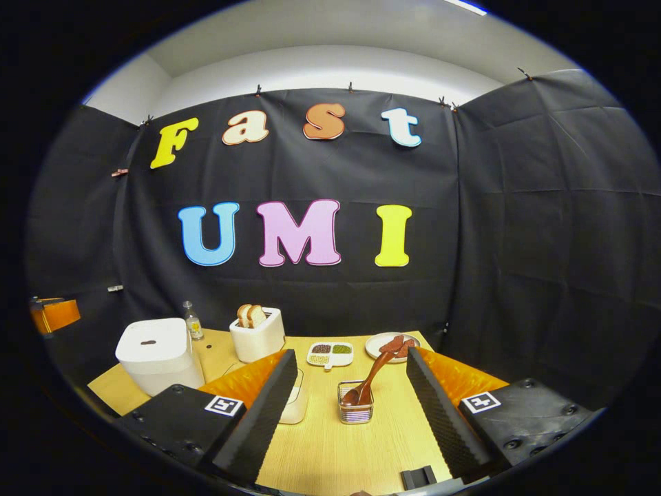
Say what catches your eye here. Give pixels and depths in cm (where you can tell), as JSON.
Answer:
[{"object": "rice cooker", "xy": [153, 353]}, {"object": "chopstick holder", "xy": [356, 411], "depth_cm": 33.9}]

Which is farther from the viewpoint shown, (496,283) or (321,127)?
(321,127)

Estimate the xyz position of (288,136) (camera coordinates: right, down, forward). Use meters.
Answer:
(-0.212, -0.601, 0.916)

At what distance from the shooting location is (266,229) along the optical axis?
0.910 meters

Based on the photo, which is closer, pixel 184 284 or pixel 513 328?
pixel 513 328

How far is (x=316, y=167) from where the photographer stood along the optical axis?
92.3cm

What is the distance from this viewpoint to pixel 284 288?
93.2cm

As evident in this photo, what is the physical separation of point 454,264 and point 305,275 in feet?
2.376

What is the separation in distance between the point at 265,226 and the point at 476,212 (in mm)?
984

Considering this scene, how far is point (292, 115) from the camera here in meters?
0.925

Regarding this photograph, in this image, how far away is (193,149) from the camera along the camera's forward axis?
34.54 inches

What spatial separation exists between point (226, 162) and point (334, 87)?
0.778 m

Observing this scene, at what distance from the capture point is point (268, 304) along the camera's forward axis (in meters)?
0.932

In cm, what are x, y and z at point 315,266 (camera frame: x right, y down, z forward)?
(-6.3, 9.1, 93.6)

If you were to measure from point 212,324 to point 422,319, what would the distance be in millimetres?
1037

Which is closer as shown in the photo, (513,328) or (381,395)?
(381,395)

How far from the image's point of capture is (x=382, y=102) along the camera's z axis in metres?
0.970

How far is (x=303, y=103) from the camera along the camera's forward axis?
0.933 meters
